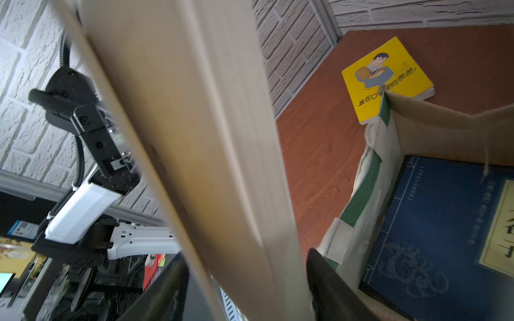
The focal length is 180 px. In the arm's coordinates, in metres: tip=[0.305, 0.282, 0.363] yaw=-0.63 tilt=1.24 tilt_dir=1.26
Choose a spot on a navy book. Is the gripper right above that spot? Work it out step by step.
Navy book: at (434, 270)
Going straight down, the gripper lands at: (376, 288)
Gap right in the image ≈ 0.064 m
Gap up in the image ≈ 0.014 m
Image right, in the arm's axes = (cos(yaw), sin(yaw)) = (cos(-0.63), sin(-0.63)) = (0.808, -0.589)
Image up, in the arm's axes = (-sin(yaw), cos(yaw)) = (0.589, 0.808)
Move = gap right × image right + gap up × image up = 0.064 × (0.808, -0.589) + 0.014 × (0.589, 0.808) = (0.060, -0.026) m
New position = tip + move = (0.305, 0.282) + (0.060, -0.026) = (0.365, 0.256) m
Distance to move = √(0.060² + (-0.026)²) = 0.065 m
Lined up (within 0.02 m)? 0.065 ≥ 0.02, so no
